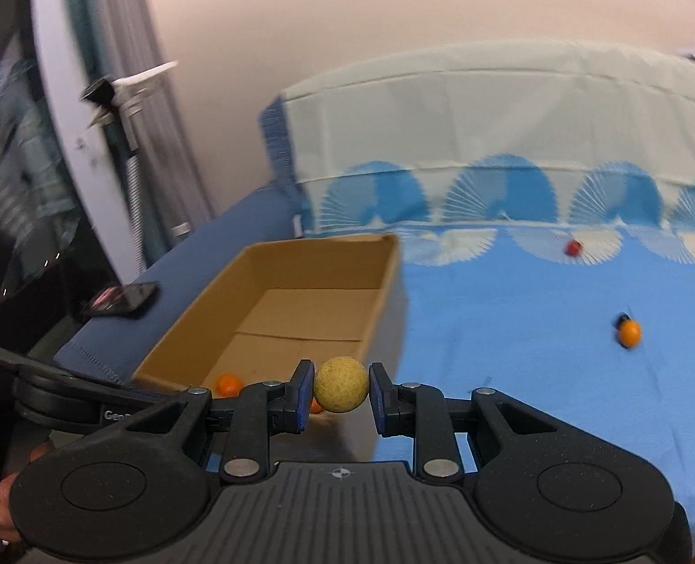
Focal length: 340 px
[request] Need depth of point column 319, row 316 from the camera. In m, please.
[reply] About 0.560m.
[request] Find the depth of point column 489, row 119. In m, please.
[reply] About 0.621m.
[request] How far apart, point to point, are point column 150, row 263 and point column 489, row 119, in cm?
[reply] About 103.4cm.
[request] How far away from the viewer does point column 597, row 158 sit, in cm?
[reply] About 55.8cm.
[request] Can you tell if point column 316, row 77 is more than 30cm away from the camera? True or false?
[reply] True.
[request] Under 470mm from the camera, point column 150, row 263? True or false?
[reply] False.
